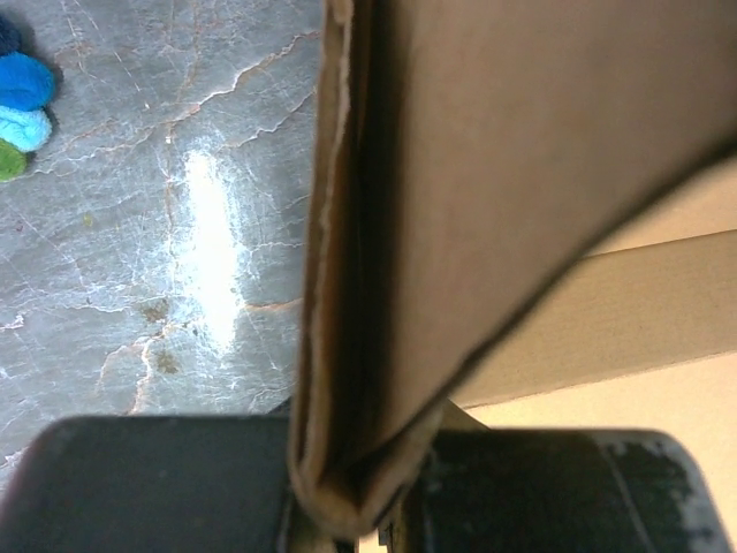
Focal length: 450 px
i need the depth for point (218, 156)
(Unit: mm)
188 millimetres
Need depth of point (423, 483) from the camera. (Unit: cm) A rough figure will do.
3 centimetres
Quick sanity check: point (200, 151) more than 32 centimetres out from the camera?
no
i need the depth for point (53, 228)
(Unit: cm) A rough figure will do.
18 centimetres
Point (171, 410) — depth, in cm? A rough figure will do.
22 centimetres
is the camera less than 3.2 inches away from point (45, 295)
no
